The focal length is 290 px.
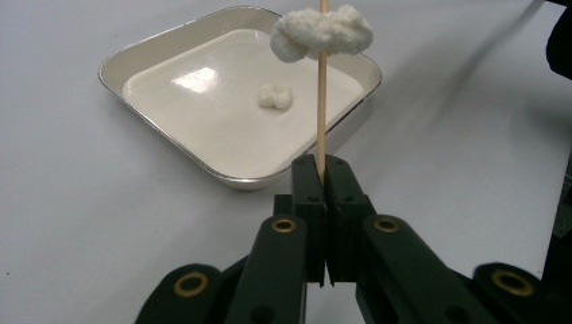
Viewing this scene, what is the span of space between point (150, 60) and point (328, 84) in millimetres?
132

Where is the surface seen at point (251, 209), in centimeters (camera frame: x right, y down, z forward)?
(-1.7, 2.5, 15.0)

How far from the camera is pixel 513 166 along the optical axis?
0.184 m

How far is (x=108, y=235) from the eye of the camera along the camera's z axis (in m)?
0.135

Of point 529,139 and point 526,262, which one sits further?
point 529,139

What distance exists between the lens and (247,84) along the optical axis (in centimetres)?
21.3

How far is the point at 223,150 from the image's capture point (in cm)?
17.2

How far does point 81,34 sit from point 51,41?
2.2cm

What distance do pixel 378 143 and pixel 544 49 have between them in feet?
0.810

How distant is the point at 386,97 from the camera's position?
0.219m

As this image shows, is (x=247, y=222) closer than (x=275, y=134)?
Yes

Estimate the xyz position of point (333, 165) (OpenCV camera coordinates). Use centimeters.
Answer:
(1.6, 0.1, 9.5)

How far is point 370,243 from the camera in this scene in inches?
2.52

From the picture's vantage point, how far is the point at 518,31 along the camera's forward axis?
313 millimetres

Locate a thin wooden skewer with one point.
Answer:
(321, 115)

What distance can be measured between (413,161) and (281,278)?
152mm

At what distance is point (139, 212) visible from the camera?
0.472ft

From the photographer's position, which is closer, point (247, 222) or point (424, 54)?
point (247, 222)
